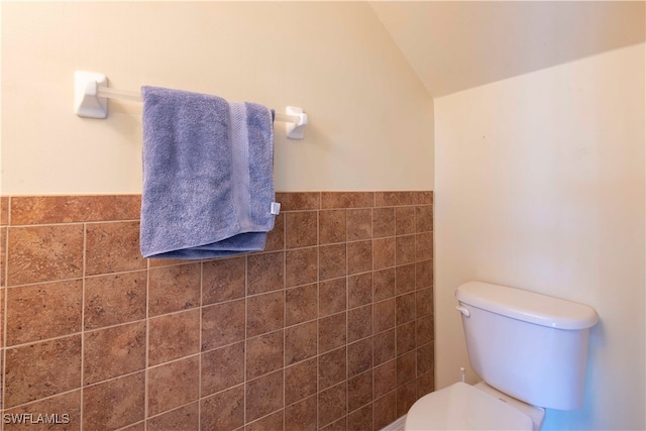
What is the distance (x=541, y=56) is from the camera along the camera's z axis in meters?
1.10

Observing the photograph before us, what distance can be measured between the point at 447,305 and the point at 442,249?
28 centimetres

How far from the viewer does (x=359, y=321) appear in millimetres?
1210

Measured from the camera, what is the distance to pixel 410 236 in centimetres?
141

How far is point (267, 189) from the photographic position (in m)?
0.85

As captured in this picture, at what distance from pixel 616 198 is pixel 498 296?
51 cm

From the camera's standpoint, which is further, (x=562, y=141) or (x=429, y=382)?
(x=429, y=382)

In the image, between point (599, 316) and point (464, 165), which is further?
point (464, 165)

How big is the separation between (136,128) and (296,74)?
0.56 meters

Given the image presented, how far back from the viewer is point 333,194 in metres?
1.13

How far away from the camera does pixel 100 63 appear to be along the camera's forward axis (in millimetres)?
724

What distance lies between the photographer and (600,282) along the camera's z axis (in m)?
1.03

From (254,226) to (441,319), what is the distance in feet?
3.83

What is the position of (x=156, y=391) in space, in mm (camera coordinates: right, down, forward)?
(-454, 480, 792)

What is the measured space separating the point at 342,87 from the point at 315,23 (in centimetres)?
24

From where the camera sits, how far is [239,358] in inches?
36.3

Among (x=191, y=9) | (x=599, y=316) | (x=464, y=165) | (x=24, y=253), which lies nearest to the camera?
(x=24, y=253)

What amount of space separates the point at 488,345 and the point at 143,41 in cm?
151

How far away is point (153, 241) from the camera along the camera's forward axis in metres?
0.69

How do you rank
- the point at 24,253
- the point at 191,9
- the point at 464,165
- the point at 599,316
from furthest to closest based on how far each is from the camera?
1. the point at 464,165
2. the point at 599,316
3. the point at 191,9
4. the point at 24,253

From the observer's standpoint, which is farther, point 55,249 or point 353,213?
point 353,213

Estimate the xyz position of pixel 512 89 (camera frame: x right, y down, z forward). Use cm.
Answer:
(80, -54, 123)

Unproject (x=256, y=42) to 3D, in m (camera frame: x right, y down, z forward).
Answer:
(-0.22, -0.57, 0.96)
